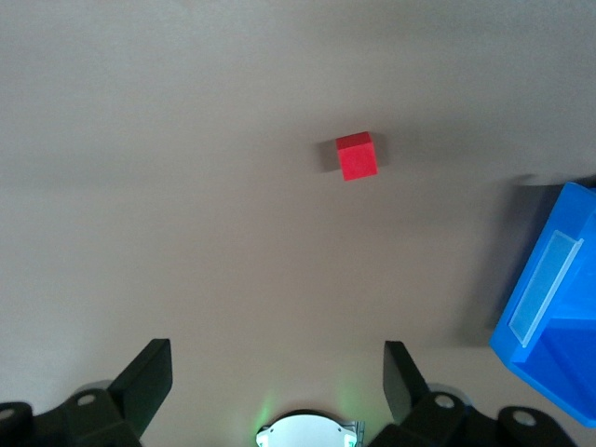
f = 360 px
Behind the point at <188, 131>, at a greater camera distance, sits the point at <480, 336>, by 15.2 cm.
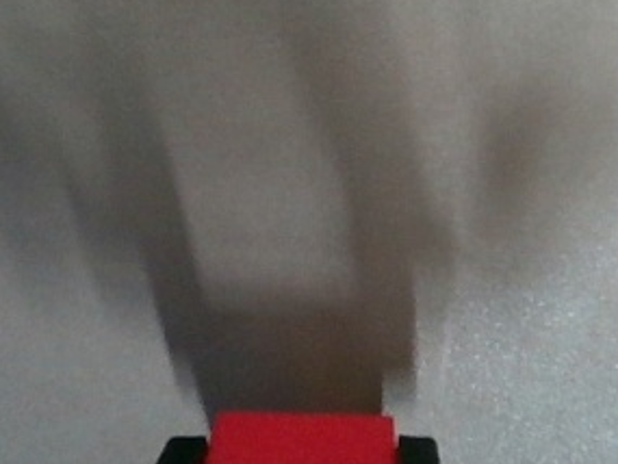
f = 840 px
Behind the point at <328, 29>, at a greater camera distance, sits the point at <27, 460>, by 5.0 cm.
